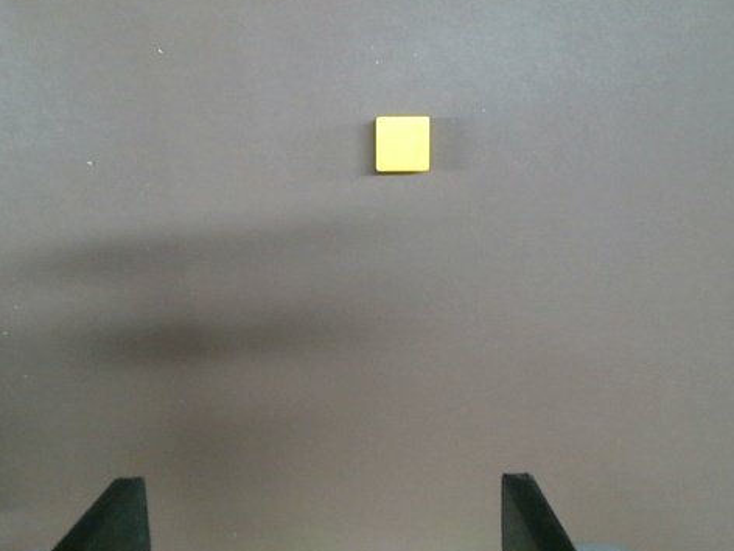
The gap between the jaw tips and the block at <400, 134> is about 43.5 centimetres.
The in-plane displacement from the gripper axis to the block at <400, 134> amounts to 4.8 centimetres right and 13.4 centimetres up.
